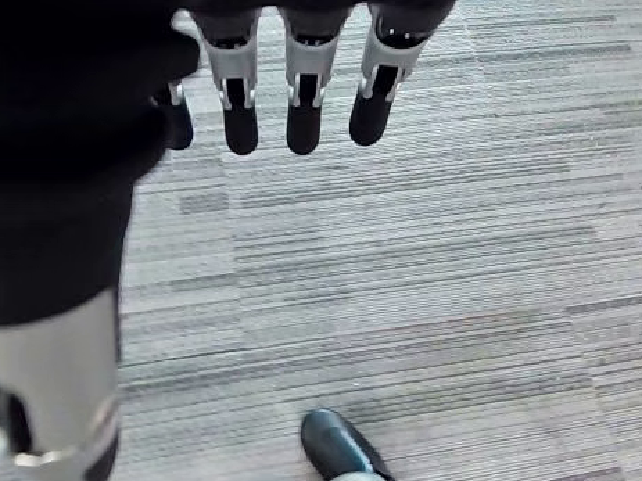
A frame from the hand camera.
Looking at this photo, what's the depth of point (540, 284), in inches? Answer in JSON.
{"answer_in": 23.3}
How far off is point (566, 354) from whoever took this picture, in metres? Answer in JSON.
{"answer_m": 0.570}
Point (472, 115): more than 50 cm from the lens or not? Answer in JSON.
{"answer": true}
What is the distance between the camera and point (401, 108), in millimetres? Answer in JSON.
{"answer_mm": 642}
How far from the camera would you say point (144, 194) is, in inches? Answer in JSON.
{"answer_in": 21.6}
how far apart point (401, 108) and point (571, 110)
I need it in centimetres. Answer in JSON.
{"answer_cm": 26.2}
